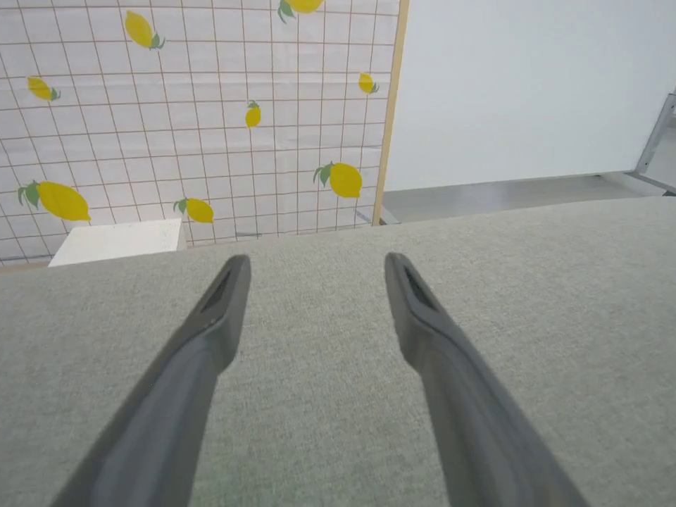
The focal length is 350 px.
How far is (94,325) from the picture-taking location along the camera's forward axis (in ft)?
0.57

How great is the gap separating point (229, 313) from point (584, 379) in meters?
0.17

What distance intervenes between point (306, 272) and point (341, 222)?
626mm

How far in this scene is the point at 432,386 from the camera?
7.6cm

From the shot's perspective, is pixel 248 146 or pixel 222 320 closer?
pixel 222 320

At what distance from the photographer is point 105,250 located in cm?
60.3

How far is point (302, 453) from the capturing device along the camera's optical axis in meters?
0.13

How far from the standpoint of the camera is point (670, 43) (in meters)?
1.11

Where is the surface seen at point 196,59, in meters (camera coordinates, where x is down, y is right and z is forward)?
(-0.345, -0.250, 0.567)

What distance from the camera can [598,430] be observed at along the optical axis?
0.15 m

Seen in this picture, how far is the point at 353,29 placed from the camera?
2.061 feet

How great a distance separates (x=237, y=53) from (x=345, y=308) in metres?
0.58

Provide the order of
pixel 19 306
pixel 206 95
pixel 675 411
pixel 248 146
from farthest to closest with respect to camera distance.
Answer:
pixel 248 146 > pixel 206 95 > pixel 19 306 > pixel 675 411

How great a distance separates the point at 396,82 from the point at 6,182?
78.9 centimetres

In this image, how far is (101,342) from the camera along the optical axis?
0.17 metres

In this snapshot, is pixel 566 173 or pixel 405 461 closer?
pixel 405 461

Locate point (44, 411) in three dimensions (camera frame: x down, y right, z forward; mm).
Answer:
(67, -123, 131)

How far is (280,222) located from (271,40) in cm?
37.7

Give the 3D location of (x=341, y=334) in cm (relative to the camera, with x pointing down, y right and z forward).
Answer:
(4.2, 0.1, 18.3)

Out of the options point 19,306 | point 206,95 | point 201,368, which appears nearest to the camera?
point 201,368

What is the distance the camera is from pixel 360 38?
25.22 inches

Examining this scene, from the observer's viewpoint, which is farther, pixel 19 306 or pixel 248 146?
pixel 248 146

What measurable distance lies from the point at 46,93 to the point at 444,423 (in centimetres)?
74.9
